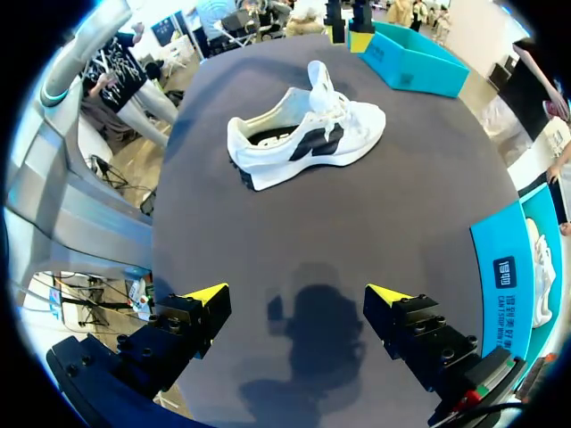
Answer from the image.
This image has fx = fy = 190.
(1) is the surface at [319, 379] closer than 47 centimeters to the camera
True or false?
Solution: true
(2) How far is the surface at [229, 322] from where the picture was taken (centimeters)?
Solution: Estimated at 25.5 centimeters.
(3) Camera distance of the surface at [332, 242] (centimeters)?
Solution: 27.9 centimeters.
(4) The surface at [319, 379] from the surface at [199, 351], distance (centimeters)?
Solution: Looks like 25.4 centimeters.
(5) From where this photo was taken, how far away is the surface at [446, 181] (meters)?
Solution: Looks like 0.288 meters.
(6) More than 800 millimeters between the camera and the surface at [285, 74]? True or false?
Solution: false
